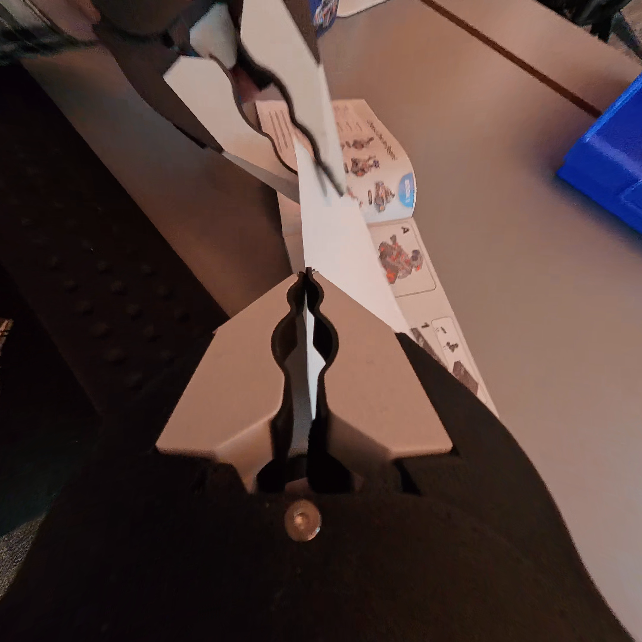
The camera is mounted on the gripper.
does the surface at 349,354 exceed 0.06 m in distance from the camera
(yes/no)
Yes
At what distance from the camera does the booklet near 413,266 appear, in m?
0.279 m
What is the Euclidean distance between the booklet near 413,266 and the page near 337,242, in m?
0.116 m
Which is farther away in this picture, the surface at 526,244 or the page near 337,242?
The surface at 526,244
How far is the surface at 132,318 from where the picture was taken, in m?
0.209 m
